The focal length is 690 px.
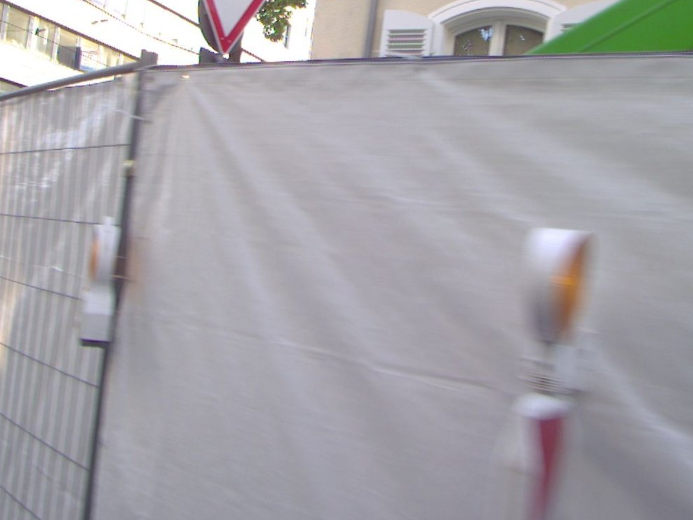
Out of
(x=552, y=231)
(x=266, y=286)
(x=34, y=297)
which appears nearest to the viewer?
(x=552, y=231)

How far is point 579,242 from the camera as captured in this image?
1238 mm

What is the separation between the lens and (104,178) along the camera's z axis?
241 cm

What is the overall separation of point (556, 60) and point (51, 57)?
3351 cm

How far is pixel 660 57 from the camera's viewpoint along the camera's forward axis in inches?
50.9

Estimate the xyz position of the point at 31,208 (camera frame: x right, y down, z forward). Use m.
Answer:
(-1.27, -0.20, 2.78)

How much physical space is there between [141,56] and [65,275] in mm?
896

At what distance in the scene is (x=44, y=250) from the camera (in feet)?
9.03

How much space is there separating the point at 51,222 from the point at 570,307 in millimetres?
2115

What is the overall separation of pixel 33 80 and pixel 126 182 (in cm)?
3137

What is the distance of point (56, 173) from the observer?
8.76 feet

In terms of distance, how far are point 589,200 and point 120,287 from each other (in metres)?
1.42

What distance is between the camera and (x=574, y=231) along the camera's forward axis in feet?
4.19

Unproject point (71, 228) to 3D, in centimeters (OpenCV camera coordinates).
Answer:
(-104, -11, 260)

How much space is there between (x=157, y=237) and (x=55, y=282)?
2.47 feet

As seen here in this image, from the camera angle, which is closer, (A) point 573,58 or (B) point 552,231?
(B) point 552,231

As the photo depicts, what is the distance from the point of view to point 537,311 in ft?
4.87

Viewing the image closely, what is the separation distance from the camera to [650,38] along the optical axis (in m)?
1.34

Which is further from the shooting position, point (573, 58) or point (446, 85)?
point (446, 85)

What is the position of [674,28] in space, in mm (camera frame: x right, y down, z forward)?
(665, -450, 1384)

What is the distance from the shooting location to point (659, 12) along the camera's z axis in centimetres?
133

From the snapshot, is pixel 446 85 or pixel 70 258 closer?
pixel 446 85

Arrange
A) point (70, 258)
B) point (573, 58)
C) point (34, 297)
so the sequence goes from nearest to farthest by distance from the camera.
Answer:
point (573, 58) < point (70, 258) < point (34, 297)
